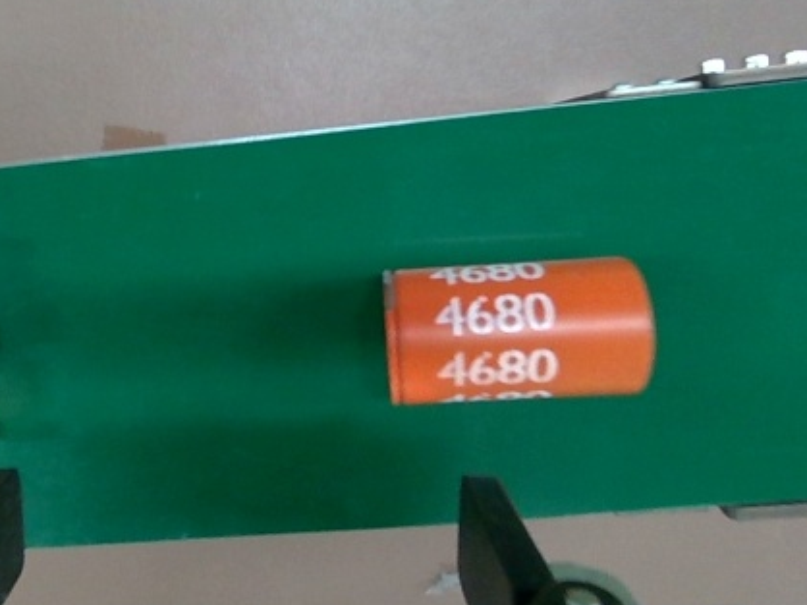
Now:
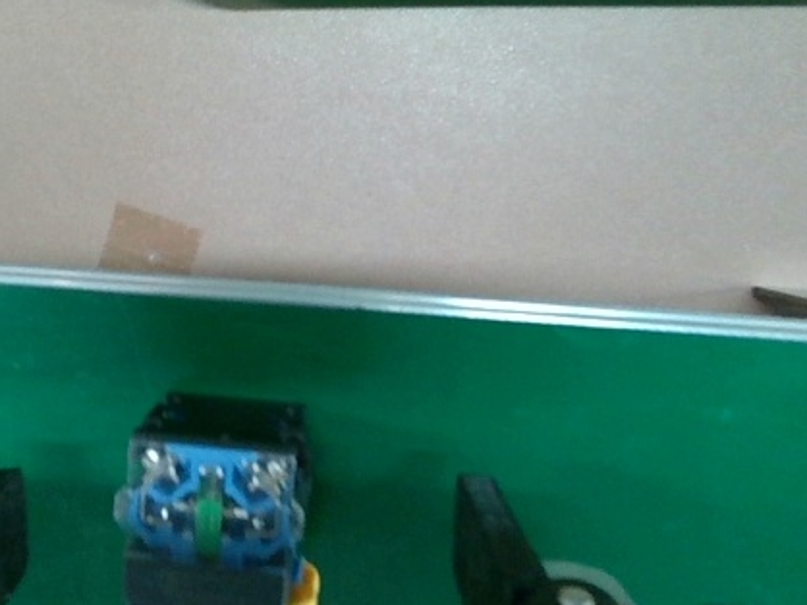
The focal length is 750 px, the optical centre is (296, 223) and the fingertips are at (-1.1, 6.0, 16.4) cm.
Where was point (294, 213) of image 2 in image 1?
[227, 110]
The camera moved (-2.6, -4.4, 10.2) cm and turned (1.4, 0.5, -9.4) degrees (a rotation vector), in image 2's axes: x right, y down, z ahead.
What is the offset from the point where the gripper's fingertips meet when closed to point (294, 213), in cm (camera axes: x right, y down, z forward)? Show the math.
Same point in image 1: (227, 110)
Lens distortion: small
With the camera's turn undone = (227, 110) rotated by (-1.4, -0.5, 9.4) degrees = (239, 118)
Disparity in y = 118 - 213 = -95 px
Pixels from centre = 118 - 223 = -105 px
Depth = (focal length * move down - pixels from centre * move ahead) / disparity = (750 * (-4.4) - (-105) * 10.2) / (-95) = (-3300 - (-1071)) / (-95) = -2229 / (-95) = 23.5 cm
Right of the camera = (x - centre x) * depth / focal length = (294 - 296) * 23.5 / 750 = -0.1 cm
Down from the camera = (y - centre y) * depth / focal length = (213 - 223) * 23.5 / 750 = -0.3 cm
Offset = (right, down, depth) - fingertips = (-0.1, -0.3, 23.5) - (-1.1, 6.0, 16.4) = (1.0, -6.3, 7.1) cm
Is that point where the fingertips would close? no
